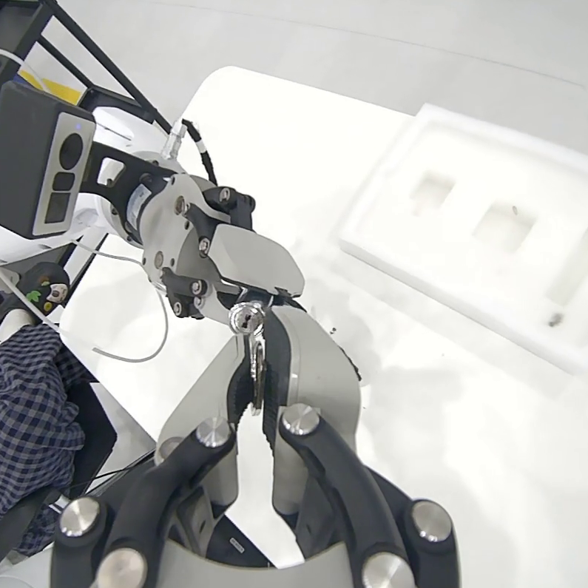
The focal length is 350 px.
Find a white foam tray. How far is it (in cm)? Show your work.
Position in the image: (534, 238)
Edges: (463, 313), (554, 145)
Apparent span = sqrt((554 - 463)**2 + (313 - 145)**2) = 191 px
Actual span ~ 21.6 cm
Depth = focal length * actual span / apparent span = 350 * 21.6 / 191 = 39.6 cm
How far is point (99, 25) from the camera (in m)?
1.88
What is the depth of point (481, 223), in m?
0.40
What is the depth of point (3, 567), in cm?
66.4
